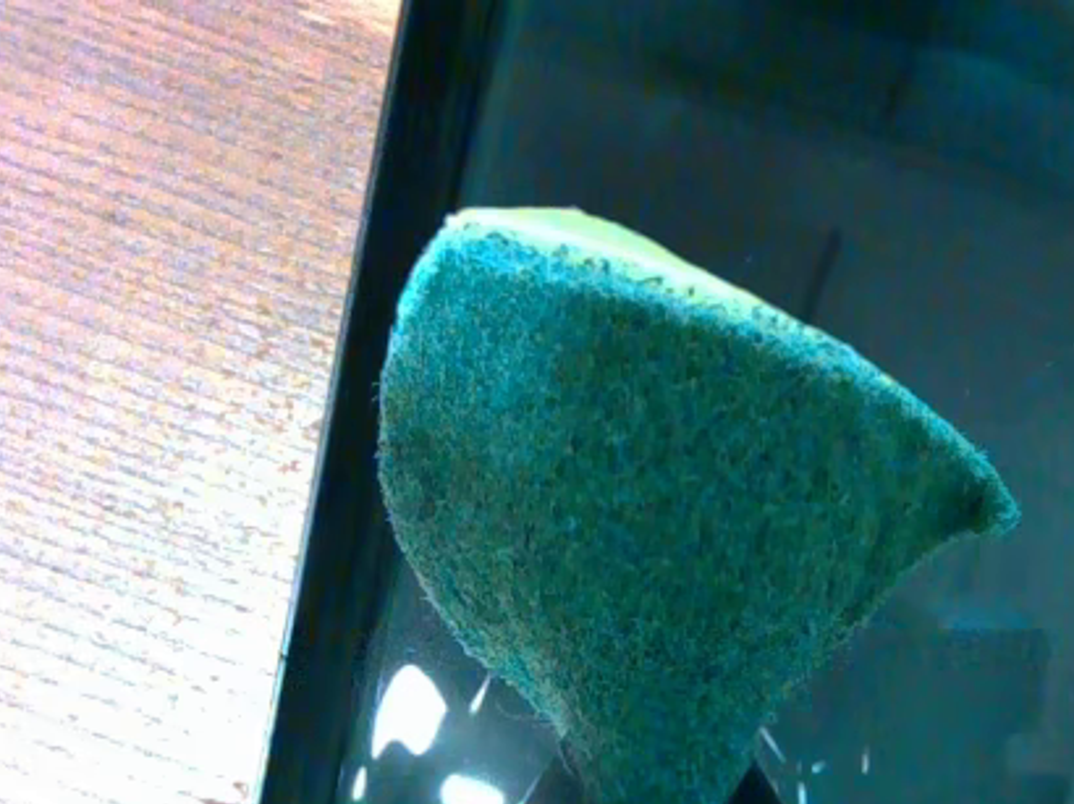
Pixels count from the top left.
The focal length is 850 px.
Before the grasp: does the green sponge @ x=677, y=485 fit within a 4 inches grip aperture? Answer yes or no. Yes
How far off is the green sponge @ x=677, y=485 from whoever took this picture, in inches? Tell me briefly. The green sponge @ x=677, y=485 sits about 2.9 inches away.
